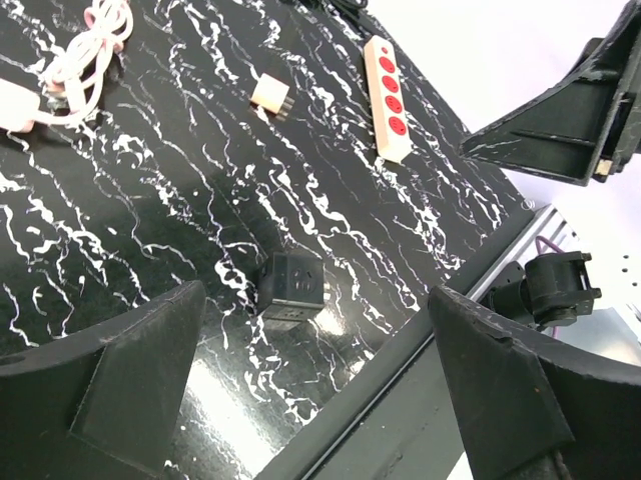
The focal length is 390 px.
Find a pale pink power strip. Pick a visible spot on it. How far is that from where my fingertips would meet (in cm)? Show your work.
Where the fingertips would meet: at (316, 294), depth ~ 14.9 cm
Pale pink power strip: at (384, 80), depth ~ 66.1 cm
Forward = object depth - fingertip depth = 66.1 - 14.9 = 51.2 cm
Right of the fingertips ~ 10.7 cm
Down from the fingertips ~ -29.7 cm
Total distance = sqrt(forward**2 + right**2 + down**2) = sqrt(51.2**2 + 10.7**2 + (-29.7)**2) = 60.1 cm
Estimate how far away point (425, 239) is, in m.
0.60
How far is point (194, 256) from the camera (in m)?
0.44
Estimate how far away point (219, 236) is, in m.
0.46
